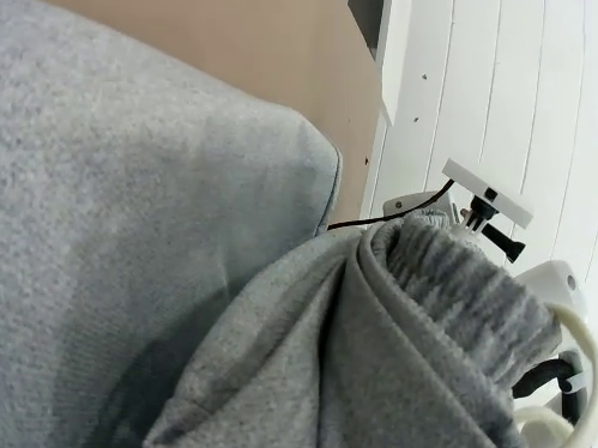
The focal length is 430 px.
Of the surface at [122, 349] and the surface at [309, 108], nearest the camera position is the surface at [122, 349].
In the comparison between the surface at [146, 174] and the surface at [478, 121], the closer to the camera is the surface at [146, 174].
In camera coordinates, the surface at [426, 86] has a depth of 1503 mm.
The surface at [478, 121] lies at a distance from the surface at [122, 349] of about 1609 mm.
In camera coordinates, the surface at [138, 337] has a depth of 121 mm.
